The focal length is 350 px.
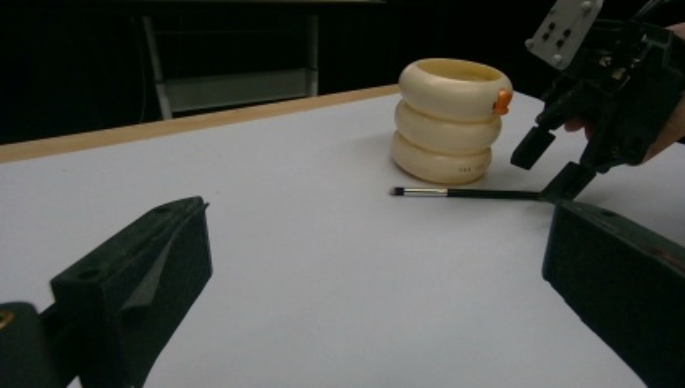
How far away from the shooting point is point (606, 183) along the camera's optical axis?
0.371m

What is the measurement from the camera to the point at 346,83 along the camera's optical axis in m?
2.017

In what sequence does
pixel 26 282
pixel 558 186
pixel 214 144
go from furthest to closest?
pixel 214 144 > pixel 558 186 > pixel 26 282

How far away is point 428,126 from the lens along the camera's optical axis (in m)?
0.313

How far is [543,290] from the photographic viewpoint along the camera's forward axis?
9.37 inches

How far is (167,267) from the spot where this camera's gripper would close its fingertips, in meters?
0.062

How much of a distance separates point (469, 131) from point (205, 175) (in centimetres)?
24.6

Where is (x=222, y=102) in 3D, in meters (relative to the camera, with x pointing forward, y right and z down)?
(1.700, -0.586, -0.447)

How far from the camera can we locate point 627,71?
0.787 ft

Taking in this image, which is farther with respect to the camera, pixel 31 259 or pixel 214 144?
pixel 214 144

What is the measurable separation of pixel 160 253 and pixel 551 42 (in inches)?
11.17

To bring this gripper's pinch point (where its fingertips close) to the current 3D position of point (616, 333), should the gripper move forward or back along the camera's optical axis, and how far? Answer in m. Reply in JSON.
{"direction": "back", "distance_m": 0.043}

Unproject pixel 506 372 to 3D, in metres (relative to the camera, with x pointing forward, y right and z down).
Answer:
(0.188, 0.088, 0.096)

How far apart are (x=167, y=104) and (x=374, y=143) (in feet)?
4.657

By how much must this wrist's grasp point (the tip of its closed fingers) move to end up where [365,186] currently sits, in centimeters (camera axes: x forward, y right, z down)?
(22.2, 1.2, -1.5)

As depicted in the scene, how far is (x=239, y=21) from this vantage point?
1608 millimetres

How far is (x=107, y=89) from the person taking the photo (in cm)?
150.1

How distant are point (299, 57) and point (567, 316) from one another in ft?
5.892

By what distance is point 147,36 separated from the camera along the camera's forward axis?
1376 millimetres

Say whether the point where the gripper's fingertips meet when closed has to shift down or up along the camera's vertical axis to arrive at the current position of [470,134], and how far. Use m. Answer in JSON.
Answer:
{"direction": "up", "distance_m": 0.060}

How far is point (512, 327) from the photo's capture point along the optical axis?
212mm

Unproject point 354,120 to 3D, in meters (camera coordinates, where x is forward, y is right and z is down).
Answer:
(0.477, 0.016, -0.101)

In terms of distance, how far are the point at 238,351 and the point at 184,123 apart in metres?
0.360

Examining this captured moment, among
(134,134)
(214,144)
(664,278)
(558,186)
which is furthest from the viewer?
(134,134)

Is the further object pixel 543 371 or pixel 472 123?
pixel 472 123

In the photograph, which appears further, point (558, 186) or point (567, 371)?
point (558, 186)

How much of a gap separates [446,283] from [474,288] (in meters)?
0.018
